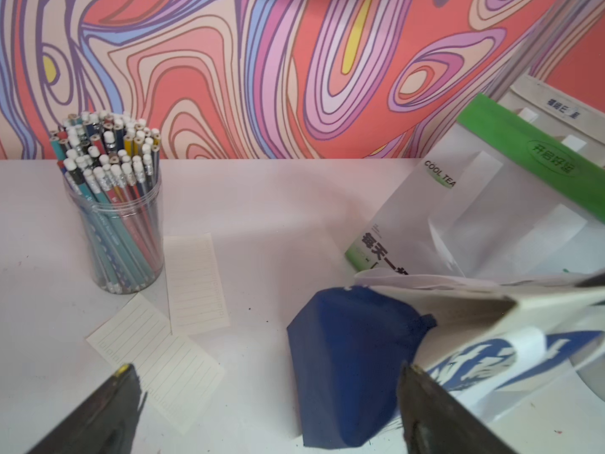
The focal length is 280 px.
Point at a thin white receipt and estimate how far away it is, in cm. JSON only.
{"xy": [181, 374], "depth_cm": 30.9}
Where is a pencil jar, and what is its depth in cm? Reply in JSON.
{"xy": [119, 210], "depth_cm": 25.0}
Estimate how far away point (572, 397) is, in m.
0.424
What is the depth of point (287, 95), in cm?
54.4
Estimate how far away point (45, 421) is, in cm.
25.7
